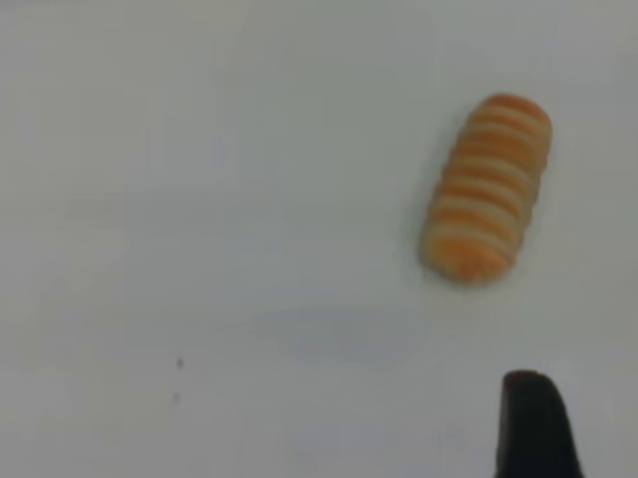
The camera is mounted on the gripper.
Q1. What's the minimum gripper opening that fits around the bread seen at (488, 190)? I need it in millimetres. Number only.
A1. 63

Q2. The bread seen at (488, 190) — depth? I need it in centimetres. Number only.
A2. 52.3

